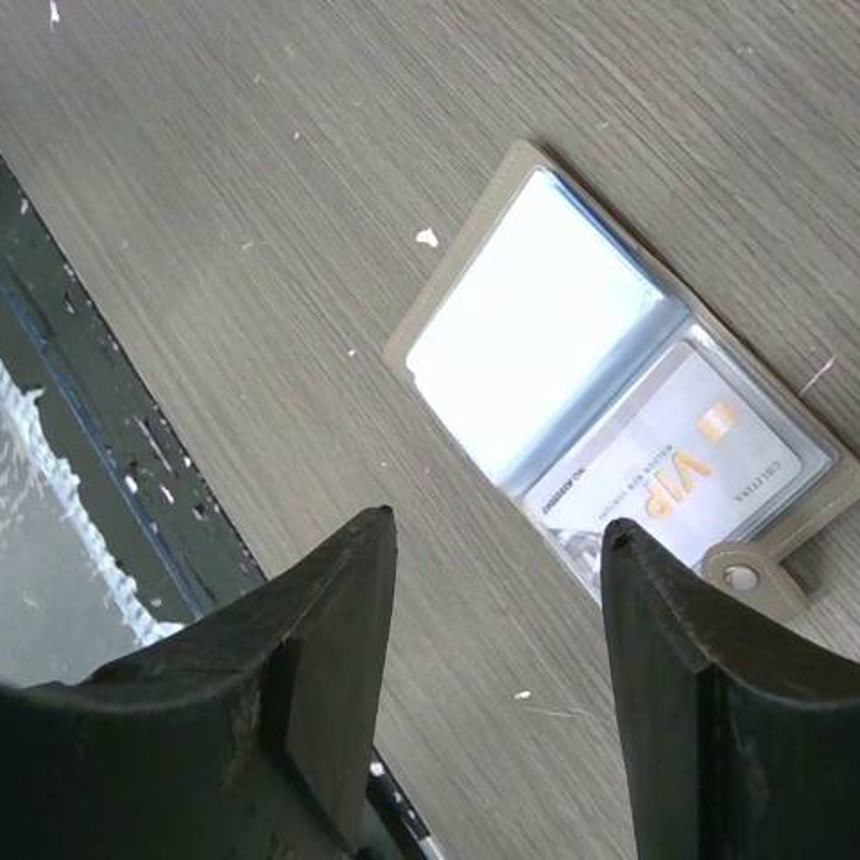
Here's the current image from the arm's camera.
> Fill the blank with left or right so the sentence is incorrect for the camera view: 'The gripper is not to the ___ of the white card at column 679, row 466.'
left
> Suppose someone nudged the white card at column 679, row 466 closer to the gripper. In the camera's view, would it shift left or right?
left
